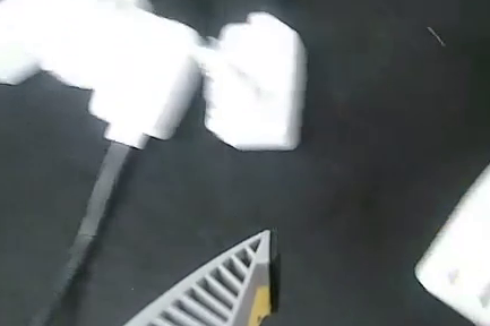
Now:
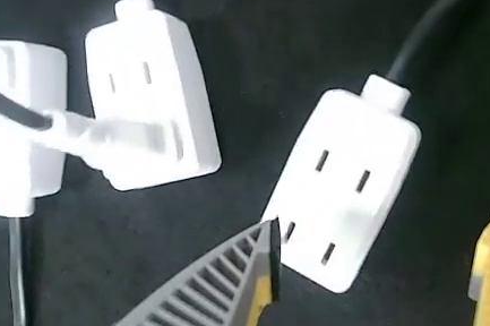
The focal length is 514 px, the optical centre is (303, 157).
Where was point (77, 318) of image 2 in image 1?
[141, 238]
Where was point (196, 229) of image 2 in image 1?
[261, 190]
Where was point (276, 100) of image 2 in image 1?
[352, 109]
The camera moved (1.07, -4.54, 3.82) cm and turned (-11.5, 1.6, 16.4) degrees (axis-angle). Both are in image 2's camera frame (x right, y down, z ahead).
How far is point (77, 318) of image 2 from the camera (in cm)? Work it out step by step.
In image 1: (141, 238)
Lens distortion: small
Corrected for the turn = (141, 238) rotated by (11.5, -1.6, -16.4) degrees = (143, 180)
Parallax in y = 180 - 318 = -138 px
Pixels from centre = 180 - 157 = 23 px
Depth = (focal length · move down - pixels from centre · move ahead) / parallax = (514 · (-4.54) - 23 · 3.82) / (-138) = (-2333.56 - 87.86) / (-138) = -2421.42 / (-138) = 17.5 cm
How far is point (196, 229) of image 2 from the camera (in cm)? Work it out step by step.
In image 1: (261, 190)
Lens distortion: small
Corrected for the turn = (261, 190) rotated by (11.5, -1.6, -16.4) degrees = (243, 100)
Parallax in y = 100 - 229 = -129 px
Pixels from centre = 100 - 157 = -57 px
Depth = (focal length · move down - pixels from centre · move ahead) / parallax = (514 · (-4.54) - (-57) · 3.82) / (-129) = (-2333.56 - (-217.74)) / (-129) = -2115.82 / (-129) = 16.4 cm
